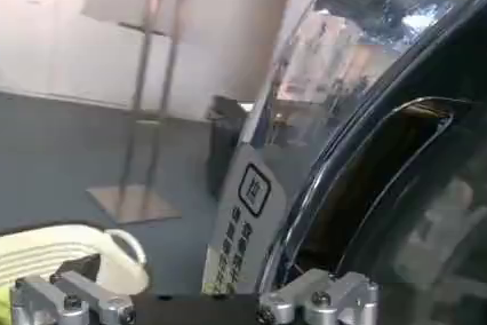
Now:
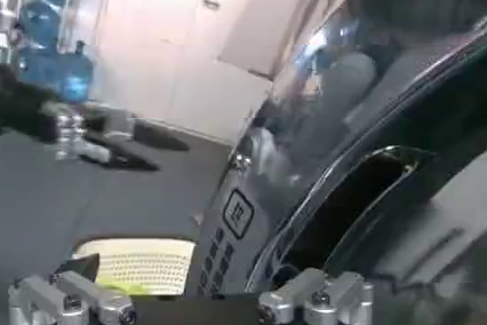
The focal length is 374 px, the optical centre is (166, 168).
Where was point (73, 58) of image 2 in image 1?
out of view
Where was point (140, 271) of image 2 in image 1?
[15, 278]
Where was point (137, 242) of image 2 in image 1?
[5, 244]
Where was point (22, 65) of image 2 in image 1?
out of view
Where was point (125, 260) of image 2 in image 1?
out of view
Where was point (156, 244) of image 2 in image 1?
[29, 241]
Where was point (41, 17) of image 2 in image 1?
out of view
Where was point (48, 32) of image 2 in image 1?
out of view
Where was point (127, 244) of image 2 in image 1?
out of view
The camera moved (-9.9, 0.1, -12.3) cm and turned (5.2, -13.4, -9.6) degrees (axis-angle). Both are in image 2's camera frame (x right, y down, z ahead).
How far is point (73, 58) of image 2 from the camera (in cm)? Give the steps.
Match in image 1: out of view, so can't triangulate
Depth by eye ≈ 278.6 cm
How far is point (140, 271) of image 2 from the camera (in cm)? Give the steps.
Match in image 1: (15, 278)
Lens distortion: small
Corrected for the turn = (15, 278) rotated by (-5.2, 13.4, 9.6) degrees = (89, 288)
Shift in x = 89 - 140 = -51 px
Pixels from centre = 89 - 166 = -77 px
Depth = (focal length × move right - pixels from centre × move ahead) / shift = (374 × (-9.9) - (-77) × (-12.3)) / (-51) = (-3702.6 - 947.1) / (-51) = -4649.7 / (-51) = 91.2 cm
